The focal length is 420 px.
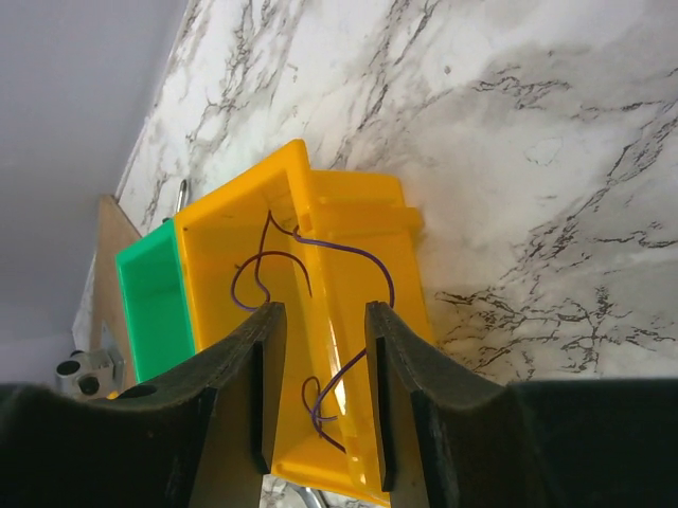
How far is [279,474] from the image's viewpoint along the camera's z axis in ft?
0.820

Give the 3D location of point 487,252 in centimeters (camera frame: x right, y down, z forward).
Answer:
(6.9, -0.2, 19.5)

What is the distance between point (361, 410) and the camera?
0.162 m

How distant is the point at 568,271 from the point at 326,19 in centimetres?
20.5

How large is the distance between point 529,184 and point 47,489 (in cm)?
18.6

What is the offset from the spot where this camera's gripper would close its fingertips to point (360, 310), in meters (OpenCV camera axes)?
(0.014, 0.003, 0.026)

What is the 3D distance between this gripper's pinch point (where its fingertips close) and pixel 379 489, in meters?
0.073

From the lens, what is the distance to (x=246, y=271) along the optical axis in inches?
10.39

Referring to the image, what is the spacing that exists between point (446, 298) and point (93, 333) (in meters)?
0.642

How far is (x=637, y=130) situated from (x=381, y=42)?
5.40 inches

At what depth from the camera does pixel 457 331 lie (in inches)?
8.29

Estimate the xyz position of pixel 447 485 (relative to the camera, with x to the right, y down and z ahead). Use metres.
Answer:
(0.013, 0.029, 0.052)

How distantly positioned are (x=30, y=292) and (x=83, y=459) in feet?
2.771

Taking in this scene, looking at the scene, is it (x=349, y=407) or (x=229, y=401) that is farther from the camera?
(x=349, y=407)

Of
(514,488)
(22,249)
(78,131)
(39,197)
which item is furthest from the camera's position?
(22,249)

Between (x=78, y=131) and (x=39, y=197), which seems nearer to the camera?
(x=78, y=131)

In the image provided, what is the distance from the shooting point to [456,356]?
0.696ft

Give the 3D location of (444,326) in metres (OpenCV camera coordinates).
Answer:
(0.053, 0.036, 0.215)

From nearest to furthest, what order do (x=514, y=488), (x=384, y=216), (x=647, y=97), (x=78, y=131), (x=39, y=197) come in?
(x=514, y=488) < (x=647, y=97) < (x=384, y=216) < (x=78, y=131) < (x=39, y=197)

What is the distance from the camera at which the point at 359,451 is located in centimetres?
15.8

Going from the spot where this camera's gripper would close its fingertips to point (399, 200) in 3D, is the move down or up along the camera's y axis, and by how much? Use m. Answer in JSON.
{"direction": "up", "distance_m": 0.049}

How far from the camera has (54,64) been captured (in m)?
0.397

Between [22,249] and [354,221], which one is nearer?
[354,221]

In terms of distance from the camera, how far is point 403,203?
0.736 feet

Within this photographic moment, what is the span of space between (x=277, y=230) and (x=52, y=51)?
30.5 centimetres

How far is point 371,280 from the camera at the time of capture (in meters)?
0.185

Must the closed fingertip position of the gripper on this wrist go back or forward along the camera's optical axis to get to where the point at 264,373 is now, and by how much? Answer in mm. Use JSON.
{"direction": "back", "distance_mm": 45}
